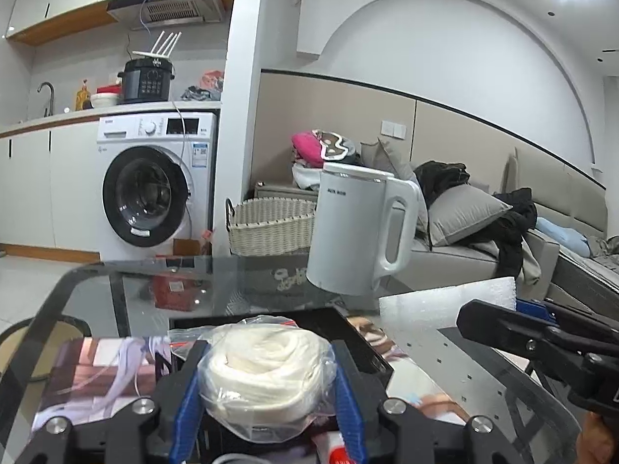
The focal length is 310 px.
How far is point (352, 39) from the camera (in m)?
1.521
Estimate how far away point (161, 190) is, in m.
1.421
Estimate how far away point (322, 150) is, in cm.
153.6
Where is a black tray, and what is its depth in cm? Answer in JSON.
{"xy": [359, 341], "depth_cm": 27.6}
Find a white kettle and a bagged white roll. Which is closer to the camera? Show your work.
White kettle: at (359, 229), depth ≈ 49.7 cm
Bagged white roll: at (265, 375), depth ≈ 9.7 cm
Depths: 9.7 < 49.7
Answer: bagged white roll
